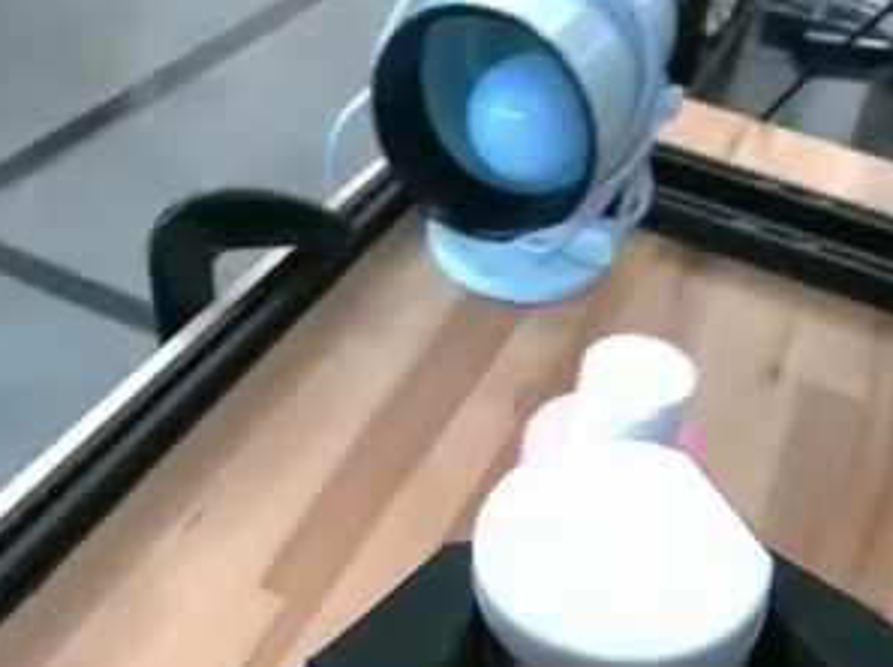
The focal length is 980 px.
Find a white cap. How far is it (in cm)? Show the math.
Pixel: (638, 377)
Endpoints: (575, 385), (692, 391)
Span in the image = √((692 - 575)² + (391 - 385)²) = 117 px
Real span ≈ 2.8 cm
Distance = focal length · real span / span in the image = 980 · 2.8 / 117 = 23.5 cm
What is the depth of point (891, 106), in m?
2.409
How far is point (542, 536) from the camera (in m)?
0.100
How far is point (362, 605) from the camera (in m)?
0.380
